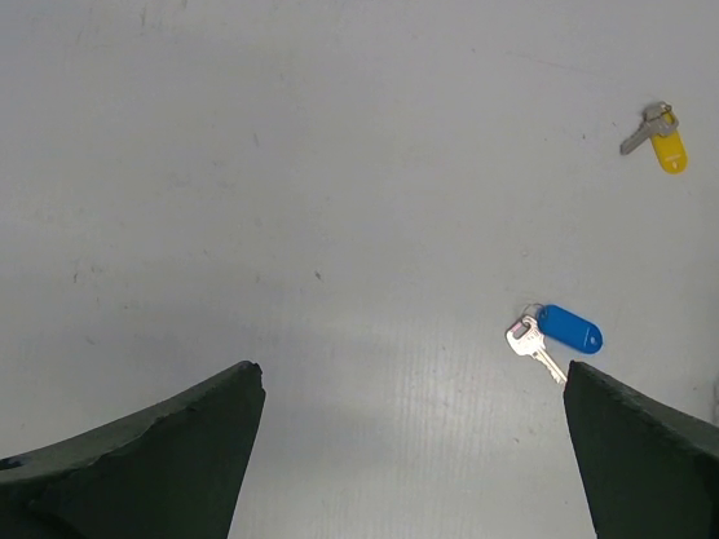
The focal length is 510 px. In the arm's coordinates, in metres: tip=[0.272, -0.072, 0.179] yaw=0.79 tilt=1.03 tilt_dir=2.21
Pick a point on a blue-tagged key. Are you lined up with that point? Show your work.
Blue-tagged key: pixel (559, 323)
Where the gripper would land if lowered vertically: (353, 373)
Offset right in the image ≈ 0.131 m
Offset up in the image ≈ 0.033 m
Image right, in the arm's axes = (cos(yaw), sin(yaw)) = (cos(0.79), sin(0.79)) = (0.704, 0.710)
Image up, in the arm's axes = (-sin(yaw), cos(yaw)) = (-0.710, 0.704)
Move = offset right × image right + offset up × image up = 0.131 × (0.704, 0.710) + 0.033 × (-0.710, 0.704) = (0.069, 0.116) m
Goal = tip + move = (0.272, -0.072) + (0.069, 0.116) = (0.341, 0.044) m
Distance to move = √(0.069² + 0.116²) = 0.135 m
Lined up (within 0.02 m)? 0.135 ≥ 0.02, so no
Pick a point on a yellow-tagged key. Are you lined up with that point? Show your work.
Yellow-tagged key: pixel (660, 126)
Where the gripper would land if lowered vertically: (353, 373)
Offset right in the image ≈ 0.214 m
Offset up in the image ≈ 0.179 m
Image right, in the arm's axes = (cos(yaw), sin(yaw)) = (cos(0.79), sin(0.79)) = (0.704, 0.710)
Image up, in the arm's axes = (-sin(yaw), cos(yaw)) = (-0.710, 0.704)
Move = offset right × image right + offset up × image up = 0.214 × (0.704, 0.710) + 0.179 × (-0.710, 0.704) = (0.024, 0.278) m
Goal = tip + move = (0.272, -0.072) + (0.024, 0.278) = (0.296, 0.206) m
Distance to move = √(0.024² + 0.278²) = 0.279 m
Lined up (within 0.02 m)? 0.279 ≥ 0.02, so no
